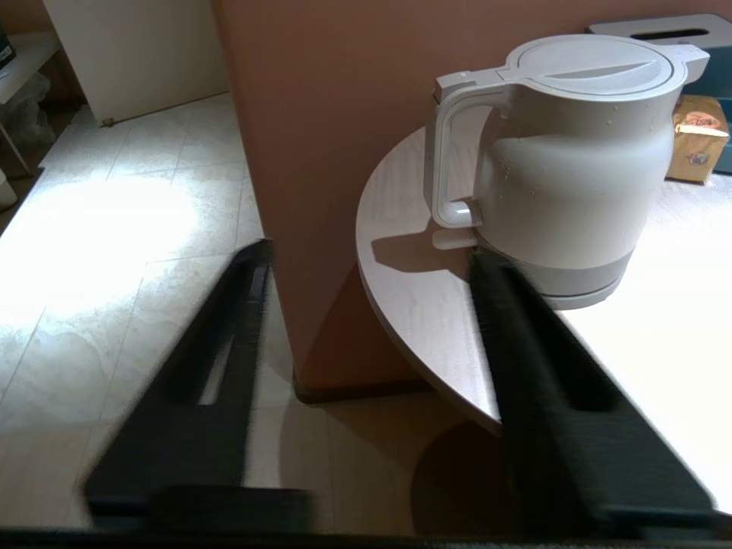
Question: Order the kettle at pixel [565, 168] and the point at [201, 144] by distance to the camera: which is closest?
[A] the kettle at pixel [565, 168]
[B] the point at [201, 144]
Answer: A

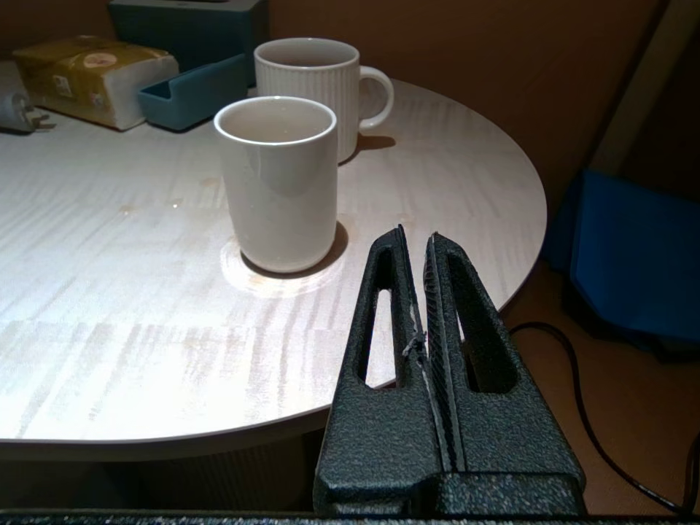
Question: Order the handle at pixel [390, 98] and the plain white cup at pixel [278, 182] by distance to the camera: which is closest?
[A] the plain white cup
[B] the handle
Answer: A

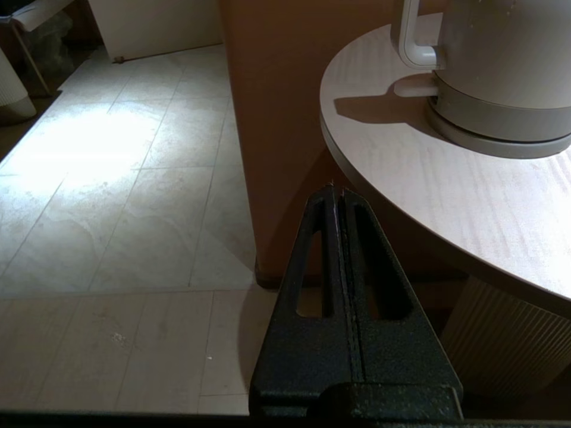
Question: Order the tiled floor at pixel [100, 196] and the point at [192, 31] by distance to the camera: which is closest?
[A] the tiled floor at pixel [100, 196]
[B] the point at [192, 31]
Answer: A

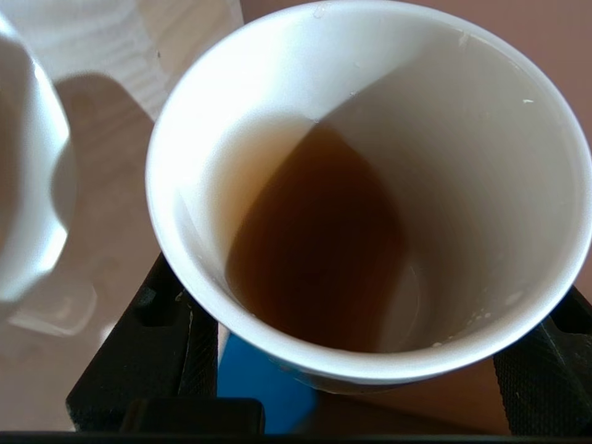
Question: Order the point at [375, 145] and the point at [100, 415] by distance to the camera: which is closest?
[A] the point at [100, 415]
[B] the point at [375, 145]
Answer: A

